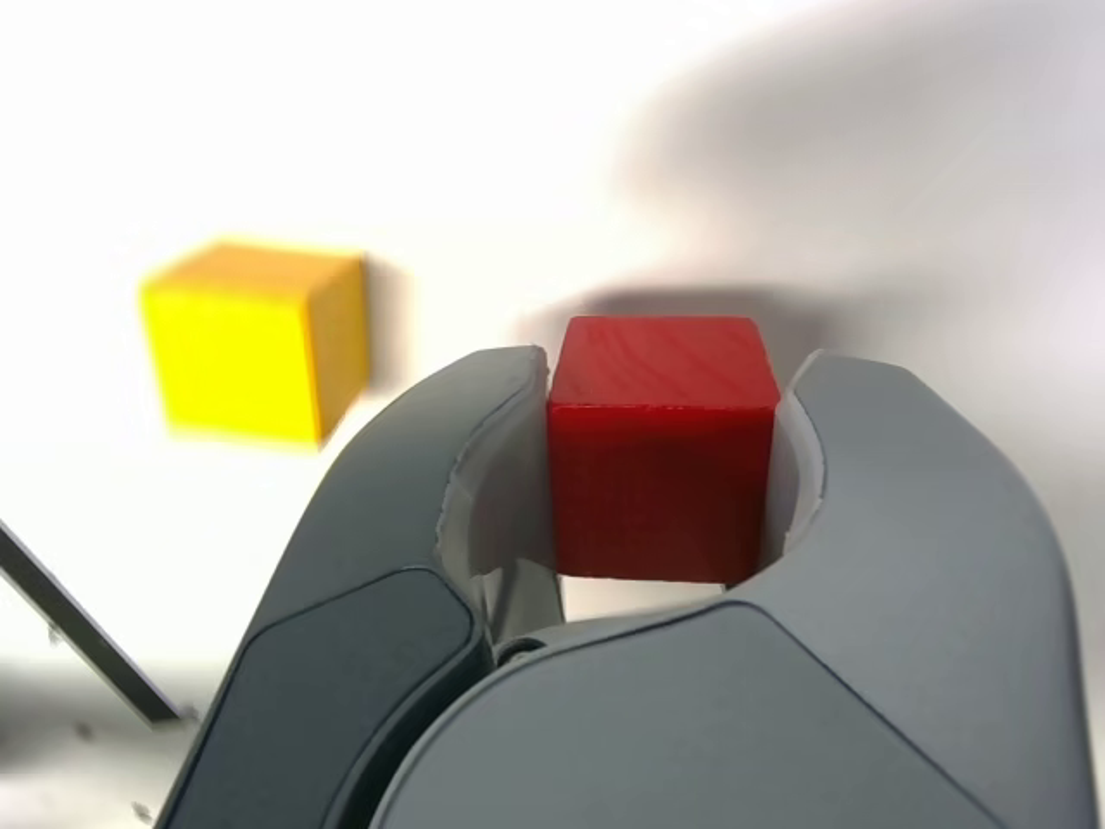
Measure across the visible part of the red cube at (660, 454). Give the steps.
Real size ≈ 5.3 cm
Endpoints: (655, 579), (667, 317)
Apparent size = sqrt((667 - 655)^2 + (579 - 317)^2) = 262 px
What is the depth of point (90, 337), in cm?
20.6
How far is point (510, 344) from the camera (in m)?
0.191
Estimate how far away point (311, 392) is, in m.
0.160
